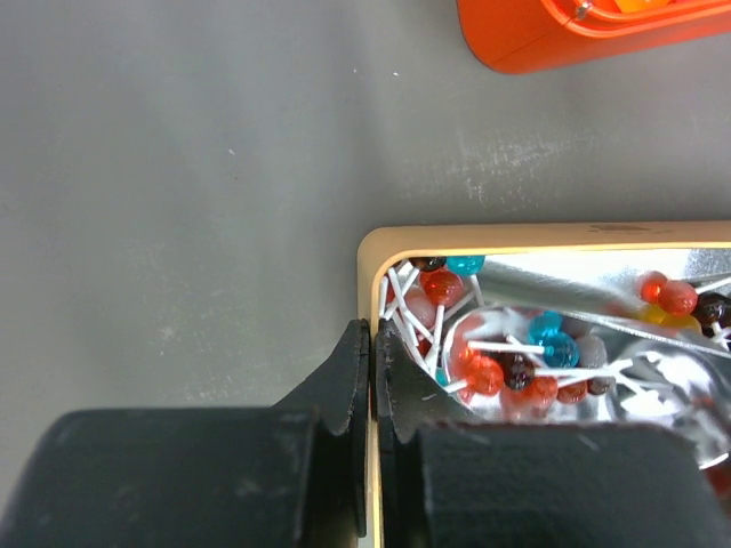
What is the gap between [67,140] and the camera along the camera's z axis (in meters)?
0.151

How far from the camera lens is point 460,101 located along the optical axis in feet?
0.548

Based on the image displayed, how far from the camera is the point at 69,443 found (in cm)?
3.3

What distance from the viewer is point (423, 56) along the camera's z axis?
161mm

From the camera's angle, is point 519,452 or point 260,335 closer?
point 519,452

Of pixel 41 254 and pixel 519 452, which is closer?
pixel 519 452

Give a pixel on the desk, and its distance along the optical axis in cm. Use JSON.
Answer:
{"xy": [171, 171], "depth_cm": 15.8}

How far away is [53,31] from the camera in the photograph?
0.143 meters

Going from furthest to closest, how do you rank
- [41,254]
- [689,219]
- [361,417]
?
[689,219] > [41,254] > [361,417]

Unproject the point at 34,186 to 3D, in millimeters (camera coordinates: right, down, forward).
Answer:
(-117, -31, 153)

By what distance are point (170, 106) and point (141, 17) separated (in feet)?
0.094

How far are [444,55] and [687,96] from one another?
0.103m

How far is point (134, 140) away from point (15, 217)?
0.163 feet

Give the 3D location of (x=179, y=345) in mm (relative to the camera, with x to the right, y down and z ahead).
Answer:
(-75, 28, 174)

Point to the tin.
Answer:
(514, 234)

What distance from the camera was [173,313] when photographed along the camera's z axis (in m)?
0.170

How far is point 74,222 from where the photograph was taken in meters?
0.158

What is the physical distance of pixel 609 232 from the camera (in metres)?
0.152

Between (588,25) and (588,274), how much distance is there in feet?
0.303
